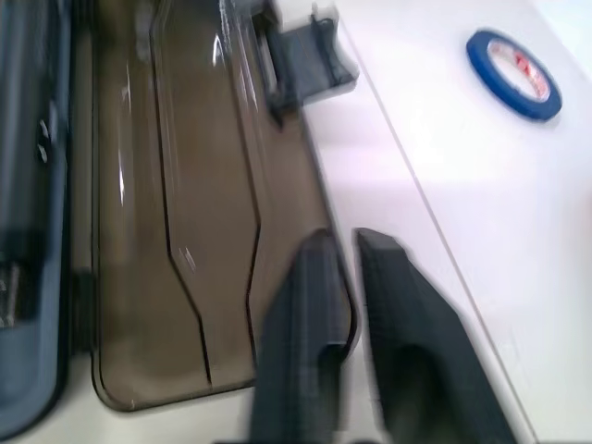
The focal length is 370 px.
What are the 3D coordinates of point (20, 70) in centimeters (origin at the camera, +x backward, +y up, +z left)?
(-13.0, 5.4, 9.7)

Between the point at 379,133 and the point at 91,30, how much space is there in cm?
18.6

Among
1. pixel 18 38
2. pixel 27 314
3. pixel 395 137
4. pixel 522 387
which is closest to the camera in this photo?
pixel 27 314

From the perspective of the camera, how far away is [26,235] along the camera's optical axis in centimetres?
11.0

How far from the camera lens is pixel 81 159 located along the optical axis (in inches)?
5.33

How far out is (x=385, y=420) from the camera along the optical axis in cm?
7.0

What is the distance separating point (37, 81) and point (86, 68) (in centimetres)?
2.4

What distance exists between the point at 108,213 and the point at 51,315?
3.9 cm

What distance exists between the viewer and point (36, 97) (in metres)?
0.130

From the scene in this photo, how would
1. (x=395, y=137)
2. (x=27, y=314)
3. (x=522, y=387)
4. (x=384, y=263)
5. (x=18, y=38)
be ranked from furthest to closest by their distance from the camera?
1. (x=395, y=137)
2. (x=522, y=387)
3. (x=18, y=38)
4. (x=27, y=314)
5. (x=384, y=263)

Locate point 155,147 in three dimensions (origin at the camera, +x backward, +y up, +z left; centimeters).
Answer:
(-14.3, 2.9, 5.3)

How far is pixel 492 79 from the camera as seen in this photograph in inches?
13.75

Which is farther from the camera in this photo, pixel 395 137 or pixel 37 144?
pixel 395 137

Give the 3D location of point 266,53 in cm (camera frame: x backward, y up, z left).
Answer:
(-13.8, 6.4, 0.9)

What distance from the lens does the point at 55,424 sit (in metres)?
0.108

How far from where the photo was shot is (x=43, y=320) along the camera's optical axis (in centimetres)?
10.7

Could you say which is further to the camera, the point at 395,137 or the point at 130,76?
the point at 395,137

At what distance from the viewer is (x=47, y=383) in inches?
4.16

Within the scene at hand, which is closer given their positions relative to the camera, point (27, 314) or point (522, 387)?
point (27, 314)

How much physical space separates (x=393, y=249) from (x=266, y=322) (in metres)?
0.033

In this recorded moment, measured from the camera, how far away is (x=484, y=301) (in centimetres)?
22.8

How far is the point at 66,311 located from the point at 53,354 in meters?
0.013

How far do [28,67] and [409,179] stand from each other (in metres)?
0.218
